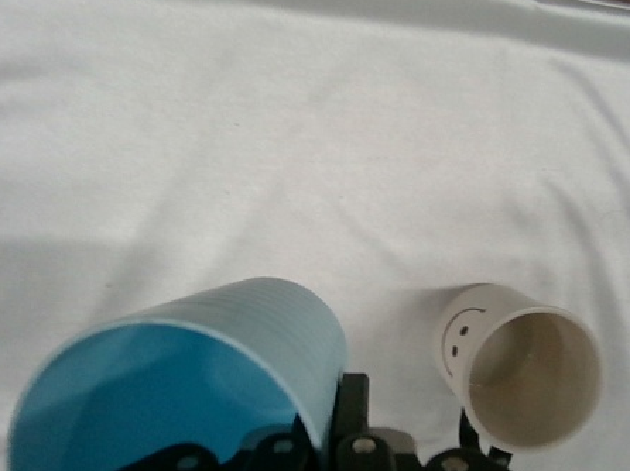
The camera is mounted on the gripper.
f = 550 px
Question: Say the depth of the blue cup located at column 177, row 399. Answer in inches.
Answer: 7.4 in

Question: which one is more distant the surface at column 264, row 313 or the surface at column 319, row 58
Answer: the surface at column 319, row 58

Question: how much further is the surface at column 0, row 96 than the surface at column 353, row 404 from the cam
Answer in inches.
Answer: 9.1 in

